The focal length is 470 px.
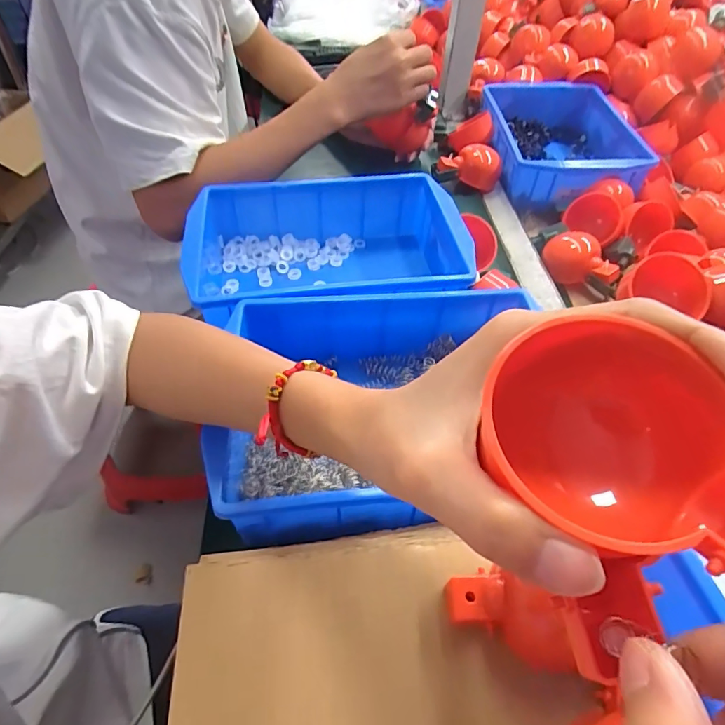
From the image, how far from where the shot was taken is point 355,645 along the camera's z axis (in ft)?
0.77

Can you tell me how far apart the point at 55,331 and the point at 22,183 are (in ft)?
4.85

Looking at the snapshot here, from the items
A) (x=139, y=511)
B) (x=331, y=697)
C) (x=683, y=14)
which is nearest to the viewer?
(x=331, y=697)

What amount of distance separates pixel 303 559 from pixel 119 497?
3.067ft

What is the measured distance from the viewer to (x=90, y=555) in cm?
102.6

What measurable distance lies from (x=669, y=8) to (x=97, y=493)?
140.5cm

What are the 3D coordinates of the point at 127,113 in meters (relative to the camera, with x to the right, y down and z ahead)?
(-0.243, -0.257, 0.486)

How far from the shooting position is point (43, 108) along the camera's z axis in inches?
22.00

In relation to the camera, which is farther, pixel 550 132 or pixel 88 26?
pixel 550 132

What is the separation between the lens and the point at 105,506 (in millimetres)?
1048

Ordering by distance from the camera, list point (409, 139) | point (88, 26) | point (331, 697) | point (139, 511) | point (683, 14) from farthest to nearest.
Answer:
point (139, 511), point (683, 14), point (409, 139), point (88, 26), point (331, 697)

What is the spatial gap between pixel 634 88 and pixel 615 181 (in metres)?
0.28

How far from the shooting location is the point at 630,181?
23.55 inches

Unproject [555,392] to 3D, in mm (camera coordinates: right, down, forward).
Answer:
(61, 9, 149)

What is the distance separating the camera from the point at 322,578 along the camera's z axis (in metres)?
0.25

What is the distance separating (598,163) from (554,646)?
556mm

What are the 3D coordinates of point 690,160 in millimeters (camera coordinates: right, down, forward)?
(458, -282, 659)

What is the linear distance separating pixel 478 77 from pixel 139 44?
0.55m

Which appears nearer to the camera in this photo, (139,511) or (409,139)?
(409,139)

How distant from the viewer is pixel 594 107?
0.71 metres

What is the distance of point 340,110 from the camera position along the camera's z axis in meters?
0.54

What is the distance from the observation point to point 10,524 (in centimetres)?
27.4

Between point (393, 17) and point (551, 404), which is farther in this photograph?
point (393, 17)
